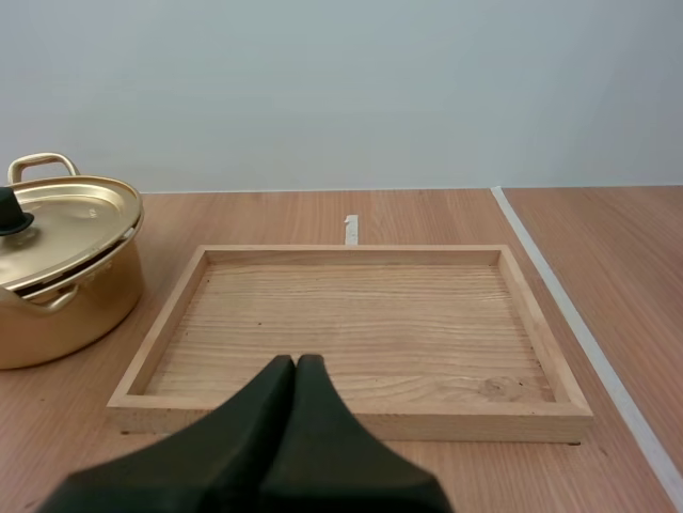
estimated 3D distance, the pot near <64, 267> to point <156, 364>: 8.1 cm
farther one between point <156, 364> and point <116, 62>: point <116, 62>
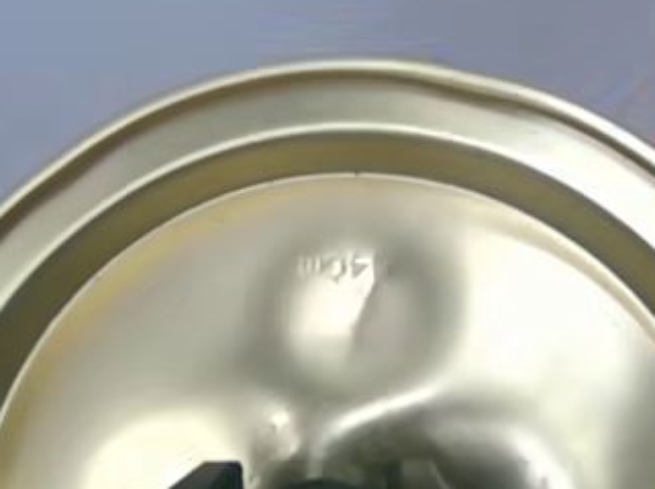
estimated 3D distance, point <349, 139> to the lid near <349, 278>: 2.6 cm
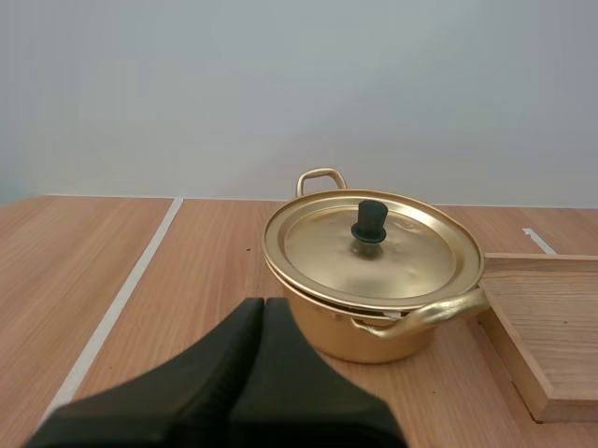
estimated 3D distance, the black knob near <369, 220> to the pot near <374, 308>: 7.7 cm
